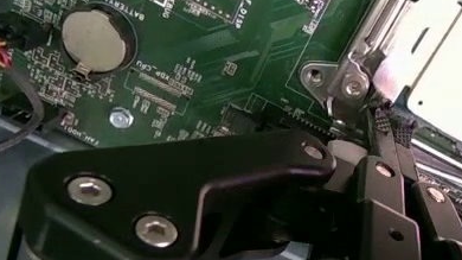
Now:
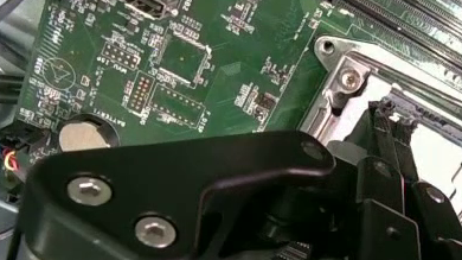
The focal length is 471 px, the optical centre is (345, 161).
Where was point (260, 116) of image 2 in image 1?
[313, 7]
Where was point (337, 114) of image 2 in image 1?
out of view
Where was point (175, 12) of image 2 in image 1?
out of view
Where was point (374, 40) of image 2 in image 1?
out of view
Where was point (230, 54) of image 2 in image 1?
out of view
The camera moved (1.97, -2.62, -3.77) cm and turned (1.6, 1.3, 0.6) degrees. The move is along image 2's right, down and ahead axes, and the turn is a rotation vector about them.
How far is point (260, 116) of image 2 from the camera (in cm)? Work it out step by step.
Same point in image 1: (313, 7)
Lens distortion: small
Corrected for the turn = (313, 7) rotated by (-1.6, -1.3, -0.6) degrees = (301, 22)
Disparity in y = 22 - 116 = -94 px
Pixels from centre = 22 - 161 = -139 px
Depth = (focal length * move down - pixels from centre * move ahead) / disparity = (471 * (-2.62) - (-139) * (-3.77)) / (-94) = (-1234.02 - 524.03) / (-94) = -1758.05 / (-94) = 18.7 cm
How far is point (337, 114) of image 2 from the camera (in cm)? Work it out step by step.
Same point in image 1: out of view, so can't triangulate
Estimated depth ~ 17.7 cm
